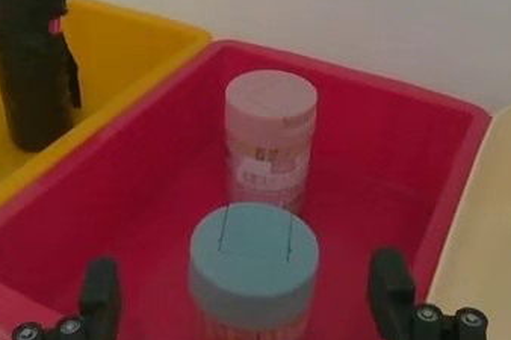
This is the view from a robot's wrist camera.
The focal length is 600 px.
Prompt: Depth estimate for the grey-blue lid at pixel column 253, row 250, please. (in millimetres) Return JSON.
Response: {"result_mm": 224}

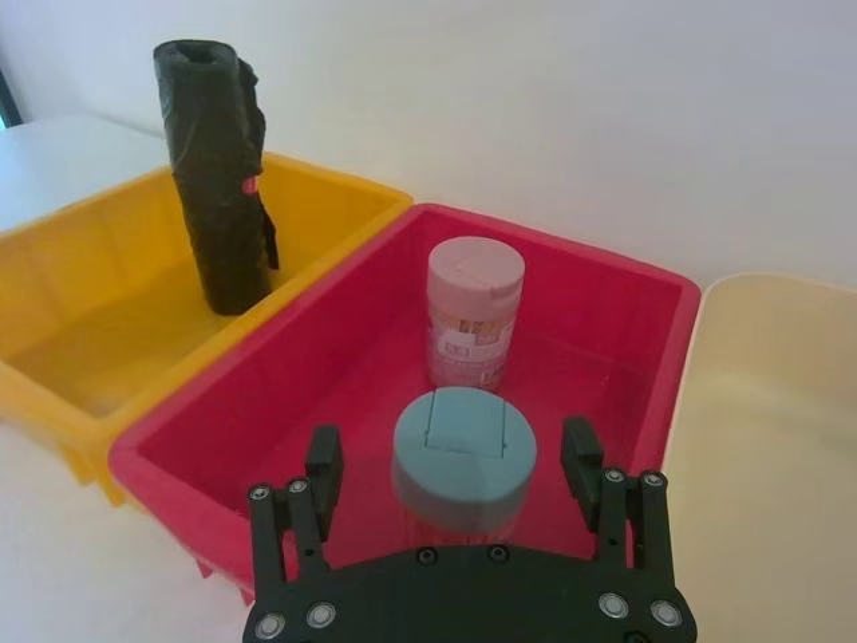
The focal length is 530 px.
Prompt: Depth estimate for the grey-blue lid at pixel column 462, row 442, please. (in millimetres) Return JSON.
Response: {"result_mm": 178}

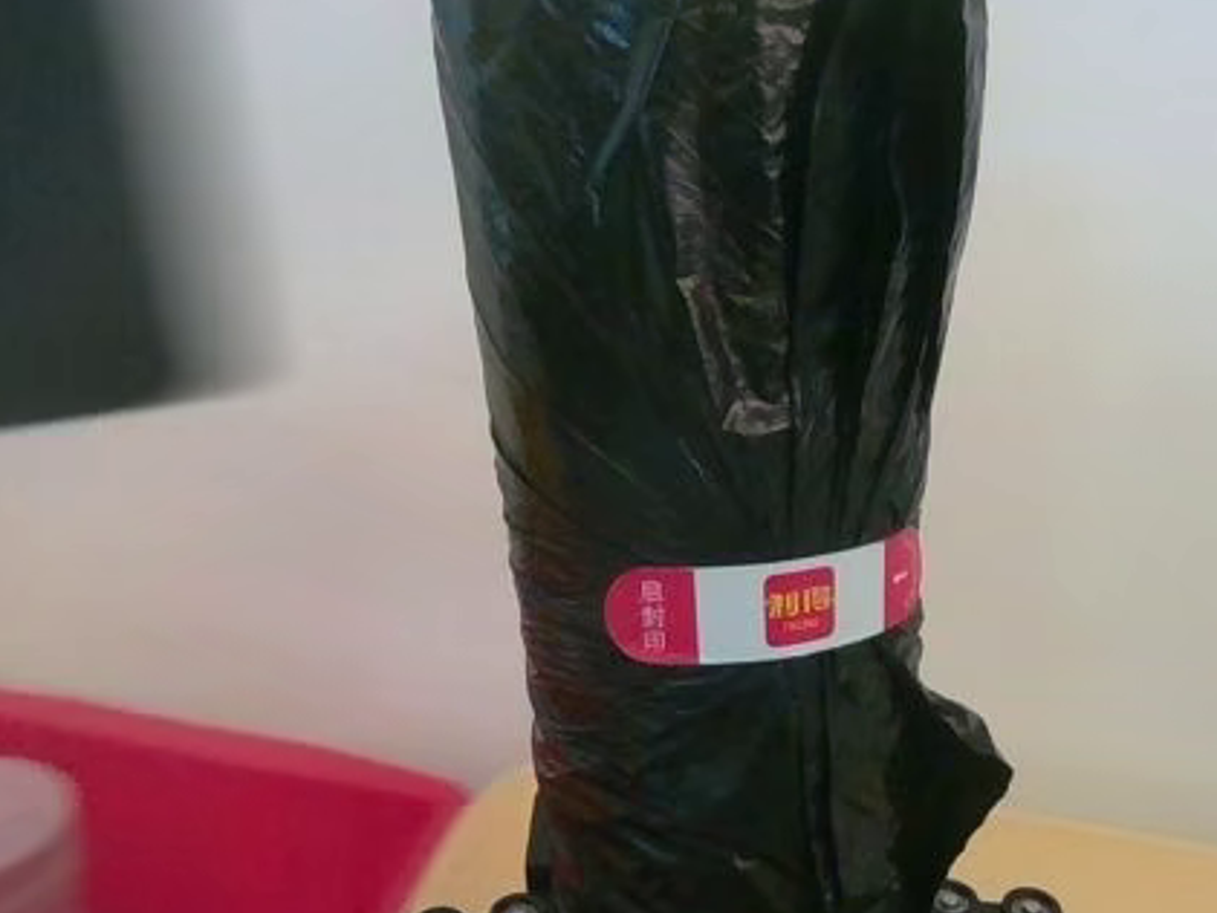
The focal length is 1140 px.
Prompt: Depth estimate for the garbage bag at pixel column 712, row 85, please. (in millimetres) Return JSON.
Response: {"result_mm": 91}

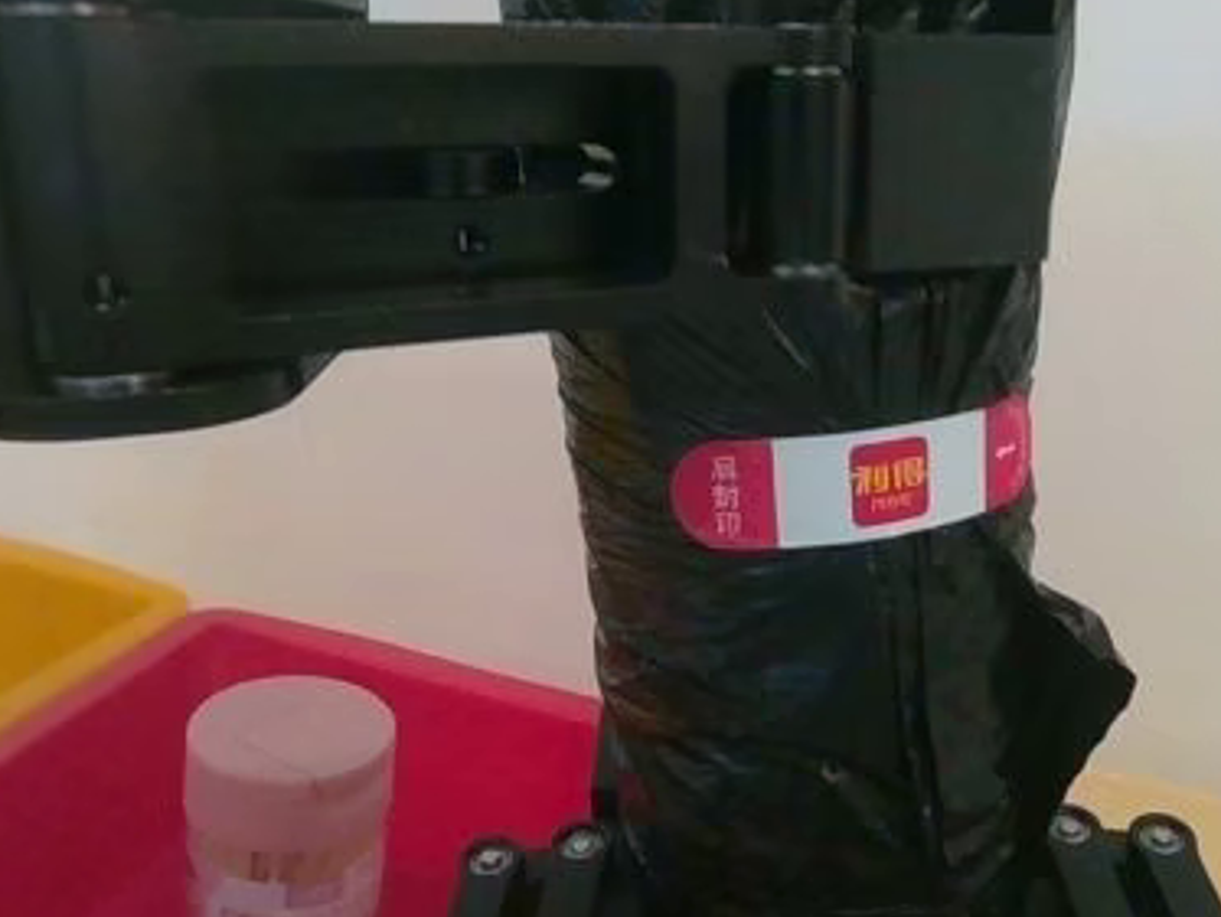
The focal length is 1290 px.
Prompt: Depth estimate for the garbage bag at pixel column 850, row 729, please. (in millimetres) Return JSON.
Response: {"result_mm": 119}

